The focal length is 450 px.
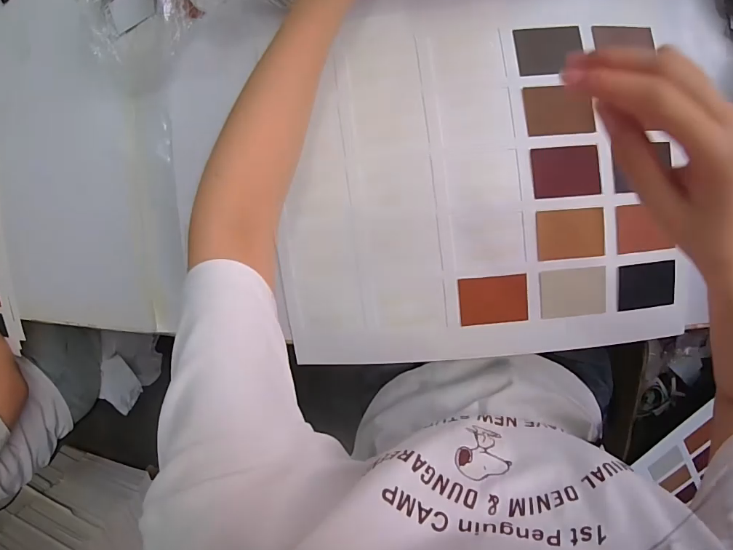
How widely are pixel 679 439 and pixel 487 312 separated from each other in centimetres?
56.7

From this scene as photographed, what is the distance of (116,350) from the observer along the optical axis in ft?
3.10

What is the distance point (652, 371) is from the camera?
77.2cm

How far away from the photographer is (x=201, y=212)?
0.29m

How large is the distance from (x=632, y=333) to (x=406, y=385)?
0.26 meters

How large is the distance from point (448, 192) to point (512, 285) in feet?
0.36

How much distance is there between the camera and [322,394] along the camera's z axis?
155.1cm

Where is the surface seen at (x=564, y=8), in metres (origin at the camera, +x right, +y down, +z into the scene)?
(0.195, -0.259, 0.347)

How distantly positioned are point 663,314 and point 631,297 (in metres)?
0.05

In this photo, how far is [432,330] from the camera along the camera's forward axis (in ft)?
1.47

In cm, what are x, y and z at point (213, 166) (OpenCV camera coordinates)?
(-10.9, -7.6, 29.7)

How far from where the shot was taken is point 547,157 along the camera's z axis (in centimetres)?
38.7

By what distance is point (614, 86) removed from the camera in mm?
148

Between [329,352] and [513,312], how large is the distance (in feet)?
0.65

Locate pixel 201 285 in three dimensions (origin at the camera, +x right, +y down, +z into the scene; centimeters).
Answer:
(-10.2, 0.7, 26.3)

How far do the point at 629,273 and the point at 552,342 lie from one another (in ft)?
0.35

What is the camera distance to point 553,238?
0.40m

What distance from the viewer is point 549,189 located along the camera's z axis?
1.289 feet
